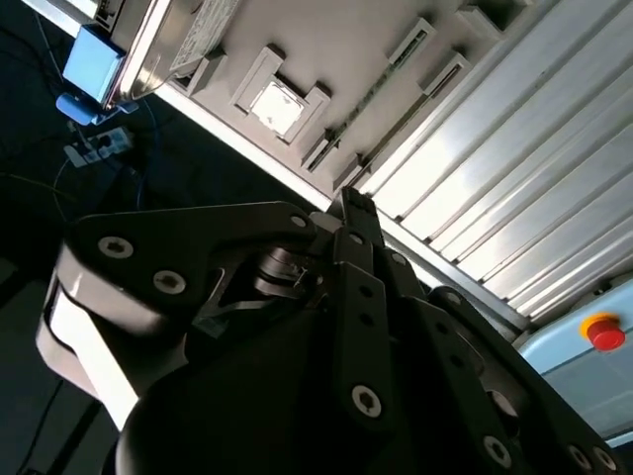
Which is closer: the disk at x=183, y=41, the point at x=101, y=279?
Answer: point at x=101, y=279
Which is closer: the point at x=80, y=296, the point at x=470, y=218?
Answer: point at x=80, y=296
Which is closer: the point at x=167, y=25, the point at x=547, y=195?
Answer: point at x=167, y=25
